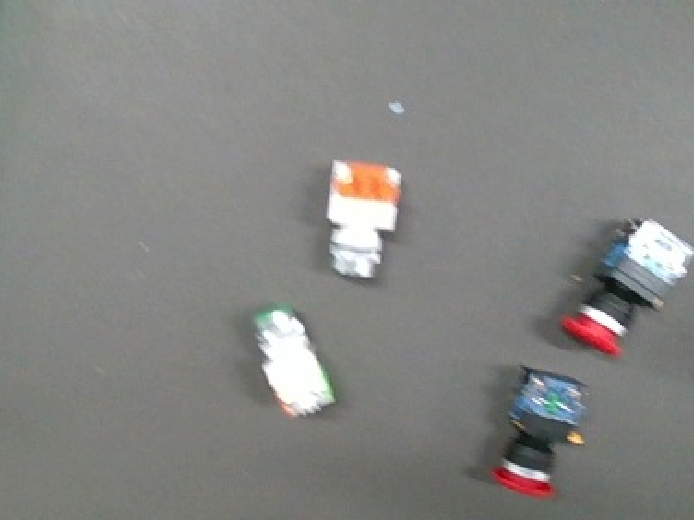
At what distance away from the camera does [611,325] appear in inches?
17.03

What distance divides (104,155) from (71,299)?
0.306 ft

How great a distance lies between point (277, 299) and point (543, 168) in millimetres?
180

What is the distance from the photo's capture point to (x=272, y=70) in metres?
0.44

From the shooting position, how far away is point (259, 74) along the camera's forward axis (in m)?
0.44

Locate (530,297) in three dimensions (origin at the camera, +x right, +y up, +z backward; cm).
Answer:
(11.4, -2.5, -45.9)

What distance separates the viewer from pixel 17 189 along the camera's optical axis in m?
0.44

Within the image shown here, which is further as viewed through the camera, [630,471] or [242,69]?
[630,471]

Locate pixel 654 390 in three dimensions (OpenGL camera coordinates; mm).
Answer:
(196, -84, -467)

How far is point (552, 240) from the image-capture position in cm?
45.6

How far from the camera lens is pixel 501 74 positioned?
44.6cm

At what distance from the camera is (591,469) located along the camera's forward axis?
47.0 cm

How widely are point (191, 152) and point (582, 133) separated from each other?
236mm

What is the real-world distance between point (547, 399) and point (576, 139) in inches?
6.19

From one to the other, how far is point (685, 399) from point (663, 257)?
10.3 cm

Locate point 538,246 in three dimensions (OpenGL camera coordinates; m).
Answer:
(0.117, 0.007, -0.456)

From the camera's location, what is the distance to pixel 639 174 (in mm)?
455

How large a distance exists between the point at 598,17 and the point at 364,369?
250 millimetres

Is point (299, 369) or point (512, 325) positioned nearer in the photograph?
point (299, 369)

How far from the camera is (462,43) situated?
1.456 ft

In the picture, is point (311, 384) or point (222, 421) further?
point (222, 421)
